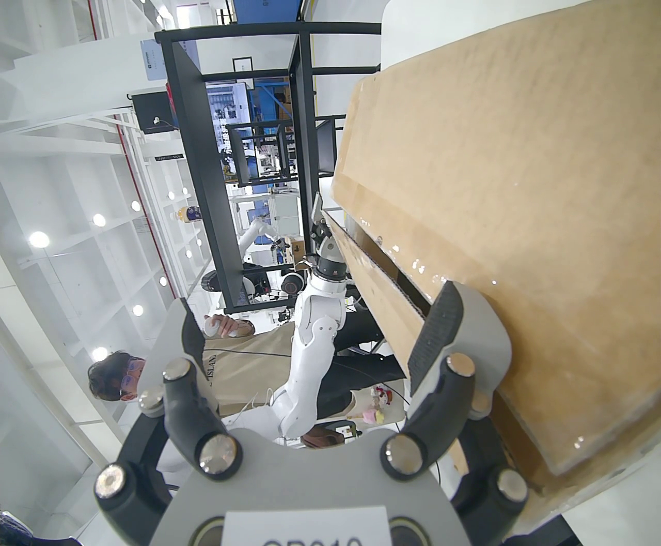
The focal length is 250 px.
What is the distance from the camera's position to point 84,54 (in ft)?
8.766

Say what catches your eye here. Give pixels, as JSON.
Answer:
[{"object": "box", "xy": [517, 181]}]

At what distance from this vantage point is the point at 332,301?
1.665 ft

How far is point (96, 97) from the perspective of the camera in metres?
2.924

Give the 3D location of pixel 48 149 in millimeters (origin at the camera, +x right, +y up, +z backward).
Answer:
(-3982, 1858, -3351)

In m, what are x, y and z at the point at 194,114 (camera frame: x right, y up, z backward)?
(-0.353, 0.445, -0.673)

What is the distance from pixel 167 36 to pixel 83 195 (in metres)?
5.046

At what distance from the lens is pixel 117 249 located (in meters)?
4.647

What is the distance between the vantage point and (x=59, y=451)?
3153mm

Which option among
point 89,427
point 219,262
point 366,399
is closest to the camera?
point 219,262

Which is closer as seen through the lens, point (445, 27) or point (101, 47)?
point (445, 27)

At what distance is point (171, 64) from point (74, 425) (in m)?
5.077

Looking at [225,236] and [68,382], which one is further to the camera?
[68,382]

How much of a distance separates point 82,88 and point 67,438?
4719 mm

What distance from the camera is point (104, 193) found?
4391 mm

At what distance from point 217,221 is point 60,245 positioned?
4.538m

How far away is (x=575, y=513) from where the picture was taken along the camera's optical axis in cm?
22.5

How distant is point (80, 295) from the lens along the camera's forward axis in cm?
383.6
